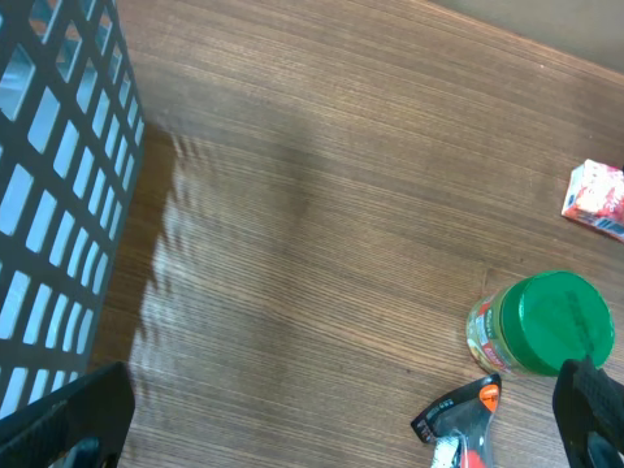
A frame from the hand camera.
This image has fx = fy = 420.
To bring the fingertips to the blue-grey basket at (37, 124), the gripper must move 12.5 cm left, 3.8 cm up and 10.1 cm forward.
